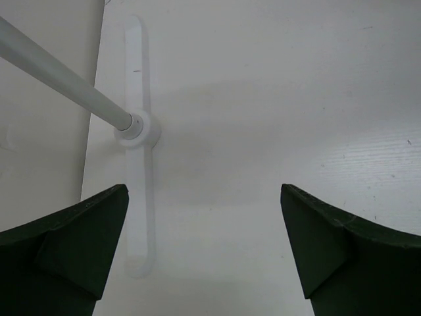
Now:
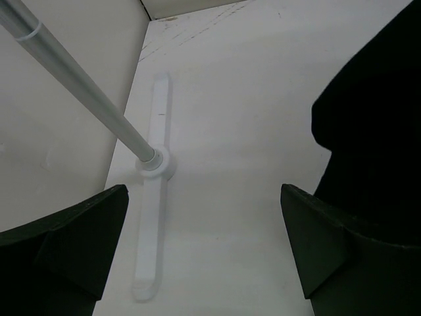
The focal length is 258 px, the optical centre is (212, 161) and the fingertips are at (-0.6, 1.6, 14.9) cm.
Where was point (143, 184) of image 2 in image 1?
[125, 154]
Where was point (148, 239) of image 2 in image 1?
[137, 214]
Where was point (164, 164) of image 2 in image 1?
[145, 131]
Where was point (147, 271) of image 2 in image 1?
[139, 248]
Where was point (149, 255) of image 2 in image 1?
[139, 231]
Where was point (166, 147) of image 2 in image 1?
[145, 110]
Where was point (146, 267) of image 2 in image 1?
[138, 244]
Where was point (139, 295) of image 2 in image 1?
[133, 274]
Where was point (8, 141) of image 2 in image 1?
out of view
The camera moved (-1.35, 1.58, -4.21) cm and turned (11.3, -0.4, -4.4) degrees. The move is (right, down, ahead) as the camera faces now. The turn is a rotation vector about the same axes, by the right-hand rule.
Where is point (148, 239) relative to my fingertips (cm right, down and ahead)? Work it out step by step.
Match in image 1: (137, 214)
Lens distortion: small
Without the rotation = (137, 214) rotated by (-11.3, 0.4, 4.4) degrees = (128, 263)
Disparity in y = 263 - 239 = 24 px
Pixels from centre = 263 - 161 = 102 px
Depth = (focal length × move down - pixels from centre × move ahead) / disparity = (258 × 1.58 - 102 × (-4.21)) / 24 = (407.64 - (-429.42)) / 24 = 837.06 / 24 = 34.9 cm
Right of the camera = (x - centre x) × depth / focal length = (148 - 212) × 34.9 / 258 = -8.7 cm
Down from the camera = (y - centre y) × depth / focal length = (239 - 161) × 34.9 / 258 = 10.6 cm
Offset = (right, down, depth) - fingertips = (-8.7, 10.6, 34.9) - (-0.6, 1.6, 14.9) = (-8.1, 9.0, 20.0) cm
Would the fingertips close on that exact spot? no
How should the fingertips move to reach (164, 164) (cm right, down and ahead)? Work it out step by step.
Match in image 1: (145, 131)
Lens distortion: small
Without the rotation = (145, 131) rotated by (-11.3, 0.4, 4.4) degrees = (148, 177)
Disparity in x = 148 - 164 = -16 px
Pixels from centre = 148 - 212 = -64 px
Depth = (focal length × move right - pixels from centre × move ahead) / disparity = (258 × (-1.35) - (-64) × (-4.21)) / (-16) = (-348.3 - 269.44) / (-16) = -617.74 / (-16) = 38.6 cm
Right of the camera = (x - centre x) × depth / focal length = (164 - 212) × 38.6 / 258 = -7.2 cm
Down from the camera = (y - centre y) × depth / focal length = (164 - 161) × 38.6 / 258 = 0.4 cm
Offset = (right, down, depth) - fingertips = (-7.2, 0.4, 38.6) - (-0.6, 1.6, 14.9) = (-6.6, -1.2, 23.7) cm
Would the fingertips close on that exact spot? no
